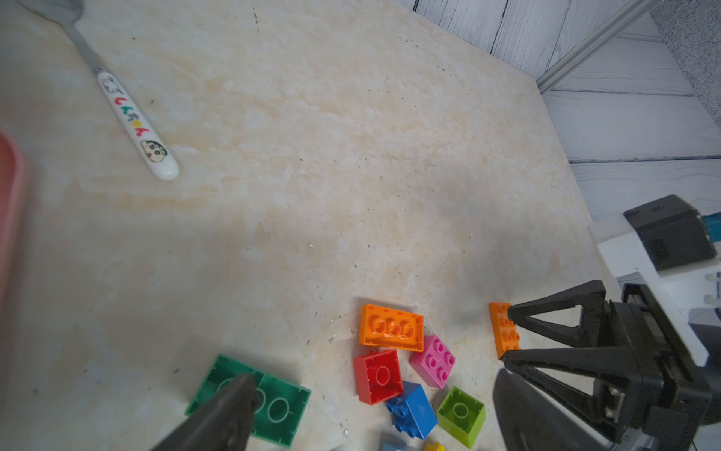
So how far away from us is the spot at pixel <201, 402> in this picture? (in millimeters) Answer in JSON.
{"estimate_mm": 145}
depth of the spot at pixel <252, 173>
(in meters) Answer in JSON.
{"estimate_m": 0.217}
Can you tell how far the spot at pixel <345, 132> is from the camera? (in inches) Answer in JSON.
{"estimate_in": 11.2}
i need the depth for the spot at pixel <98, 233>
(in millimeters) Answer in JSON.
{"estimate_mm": 157}
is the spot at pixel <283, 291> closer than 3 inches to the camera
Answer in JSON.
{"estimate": false}
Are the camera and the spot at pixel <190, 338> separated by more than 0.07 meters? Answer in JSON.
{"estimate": true}
